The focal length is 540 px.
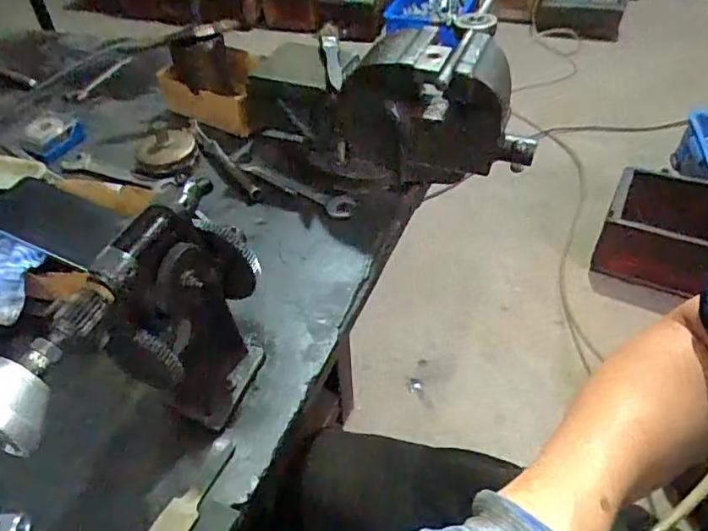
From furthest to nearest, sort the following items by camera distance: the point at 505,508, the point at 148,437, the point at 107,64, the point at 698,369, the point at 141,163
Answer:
the point at 107,64 → the point at 141,163 → the point at 148,437 → the point at 698,369 → the point at 505,508

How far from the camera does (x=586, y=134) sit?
5.982 ft

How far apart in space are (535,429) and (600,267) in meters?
0.467

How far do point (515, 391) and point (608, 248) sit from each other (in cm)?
42.6

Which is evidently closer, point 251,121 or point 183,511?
point 183,511

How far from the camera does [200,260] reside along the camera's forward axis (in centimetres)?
40.2

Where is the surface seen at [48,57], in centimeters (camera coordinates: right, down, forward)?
(-52.4, -35.8, 89.6)

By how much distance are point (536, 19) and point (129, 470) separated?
7.956 feet

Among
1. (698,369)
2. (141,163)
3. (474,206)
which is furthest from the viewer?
(474,206)

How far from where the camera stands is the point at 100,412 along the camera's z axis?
0.422m

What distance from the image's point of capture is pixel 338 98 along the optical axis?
59.1cm

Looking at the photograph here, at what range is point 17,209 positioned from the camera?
1.862 feet

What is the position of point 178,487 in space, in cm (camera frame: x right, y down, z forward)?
(-13.2, 16.6, 39.8)

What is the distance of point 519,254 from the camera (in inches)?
62.70

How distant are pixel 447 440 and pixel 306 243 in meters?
0.628

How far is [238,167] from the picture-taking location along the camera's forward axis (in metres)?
0.663

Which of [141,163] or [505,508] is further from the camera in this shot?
[141,163]

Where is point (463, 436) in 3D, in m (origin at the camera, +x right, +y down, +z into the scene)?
(0.207, 0.327, 1.053)

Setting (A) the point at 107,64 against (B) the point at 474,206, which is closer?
(A) the point at 107,64

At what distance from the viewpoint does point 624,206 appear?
1.343 meters

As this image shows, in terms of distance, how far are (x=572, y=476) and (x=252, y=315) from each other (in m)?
0.310

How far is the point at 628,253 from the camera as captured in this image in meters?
1.301

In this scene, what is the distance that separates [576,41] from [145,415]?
222.1 cm
